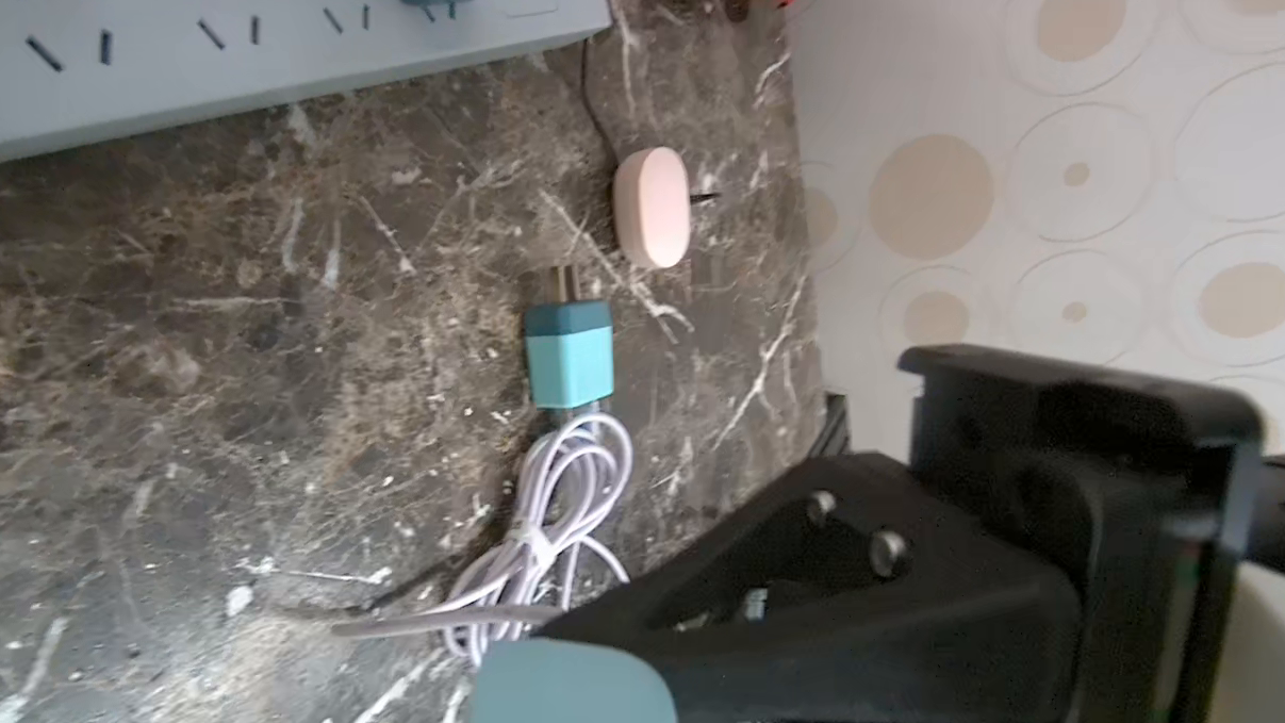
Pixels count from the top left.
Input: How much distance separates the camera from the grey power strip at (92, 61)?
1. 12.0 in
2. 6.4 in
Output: 2
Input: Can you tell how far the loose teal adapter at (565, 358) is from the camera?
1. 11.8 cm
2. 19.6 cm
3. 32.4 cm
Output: 3
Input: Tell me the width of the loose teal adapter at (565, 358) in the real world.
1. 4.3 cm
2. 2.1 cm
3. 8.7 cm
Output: 1
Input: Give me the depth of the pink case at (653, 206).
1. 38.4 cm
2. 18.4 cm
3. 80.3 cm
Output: 1
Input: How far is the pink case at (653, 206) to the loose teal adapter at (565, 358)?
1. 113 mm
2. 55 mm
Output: 1
